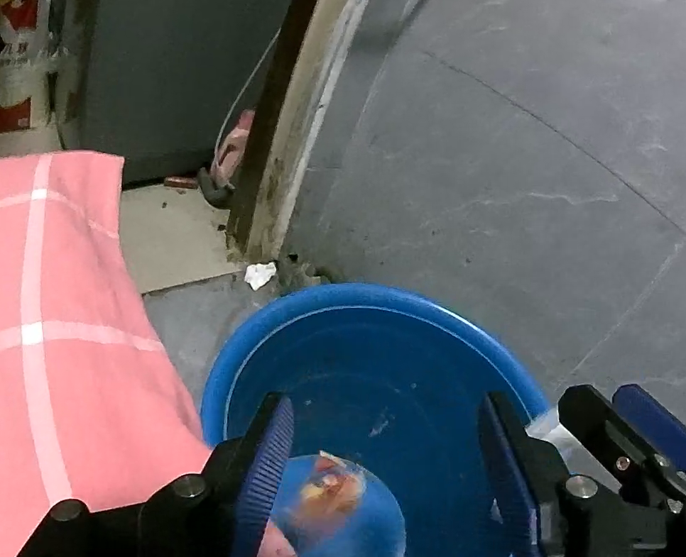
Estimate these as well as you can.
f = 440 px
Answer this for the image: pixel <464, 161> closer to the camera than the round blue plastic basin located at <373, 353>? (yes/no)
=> No
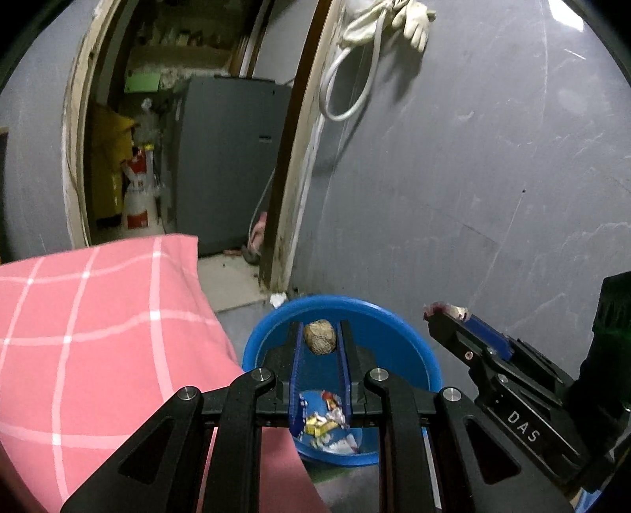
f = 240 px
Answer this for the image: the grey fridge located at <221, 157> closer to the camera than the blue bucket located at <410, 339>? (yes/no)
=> No
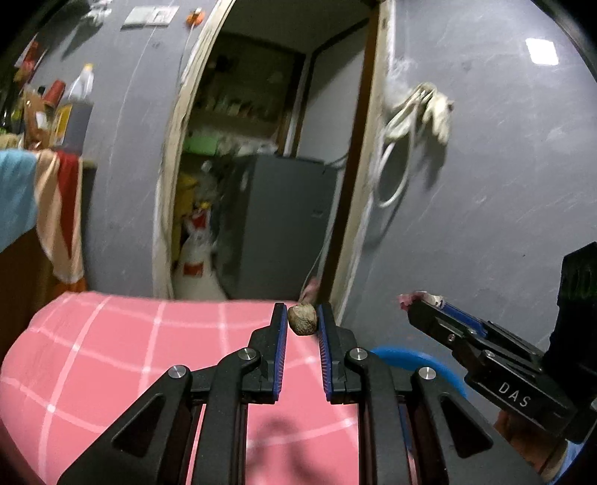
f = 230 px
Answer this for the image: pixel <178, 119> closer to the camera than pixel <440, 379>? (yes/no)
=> No
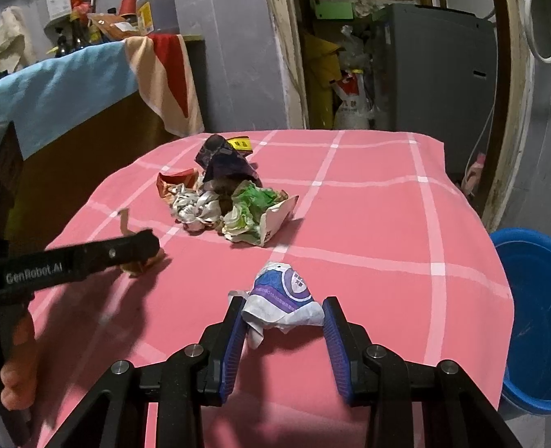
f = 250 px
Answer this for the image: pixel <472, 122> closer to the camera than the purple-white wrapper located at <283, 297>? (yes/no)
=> No
